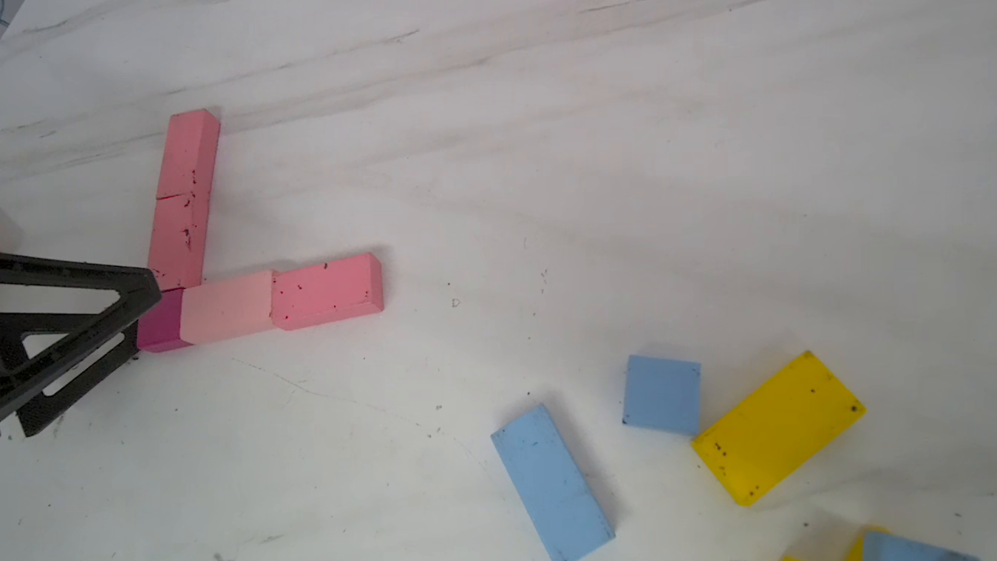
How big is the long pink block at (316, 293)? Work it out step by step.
Physical span: about 6.4 cm
Edges: (272, 303), (381, 280)
Span in the image = sqrt((381 - 272)^2 + (303 - 280)^2) = 111 px
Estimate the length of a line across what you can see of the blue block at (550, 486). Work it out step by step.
Physical span: about 2.9 cm
Edges: (522, 502), (580, 471)
Span in the image = sqrt((580 - 522)^2 + (502 - 471)^2) = 66 px
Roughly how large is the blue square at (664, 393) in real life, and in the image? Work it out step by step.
Physical span: about 2.9 cm
Edges: (660, 429), (668, 359)
Span in the image = sqrt((668 - 660)^2 + (429 - 359)^2) = 70 px
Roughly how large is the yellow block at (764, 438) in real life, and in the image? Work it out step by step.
Physical span: about 6.2 cm
Edges: (716, 477), (838, 380)
Span in the image = sqrt((838 - 716)^2 + (477 - 380)^2) = 156 px
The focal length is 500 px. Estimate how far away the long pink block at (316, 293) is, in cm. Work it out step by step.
Depth = focal length * physical span / span in the image = 500 * 6.4 / 111 = 28.8 cm
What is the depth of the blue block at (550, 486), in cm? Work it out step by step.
Depth = focal length * physical span / span in the image = 500 * 2.9 / 66 = 22.0 cm
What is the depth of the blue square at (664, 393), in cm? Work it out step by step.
Depth = focal length * physical span / span in the image = 500 * 2.9 / 70 = 20.7 cm
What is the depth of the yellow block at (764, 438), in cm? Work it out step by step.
Depth = focal length * physical span / span in the image = 500 * 6.2 / 156 = 19.9 cm
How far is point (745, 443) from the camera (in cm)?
20.5
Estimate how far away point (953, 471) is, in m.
0.199
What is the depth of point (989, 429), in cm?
20.0
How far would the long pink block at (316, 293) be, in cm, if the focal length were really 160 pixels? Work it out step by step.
Depth = focal length * physical span / span in the image = 160 * 6.4 / 111 = 9.2 cm
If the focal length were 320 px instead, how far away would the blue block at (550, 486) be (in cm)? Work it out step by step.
Depth = focal length * physical span / span in the image = 320 * 2.9 / 66 = 14.1 cm
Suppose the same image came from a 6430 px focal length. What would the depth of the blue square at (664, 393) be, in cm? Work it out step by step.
Depth = focal length * physical span / span in the image = 6430 * 2.9 / 70 = 266.4 cm
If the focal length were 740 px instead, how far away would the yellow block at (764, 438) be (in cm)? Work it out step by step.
Depth = focal length * physical span / span in the image = 740 * 6.2 / 156 = 29.4 cm
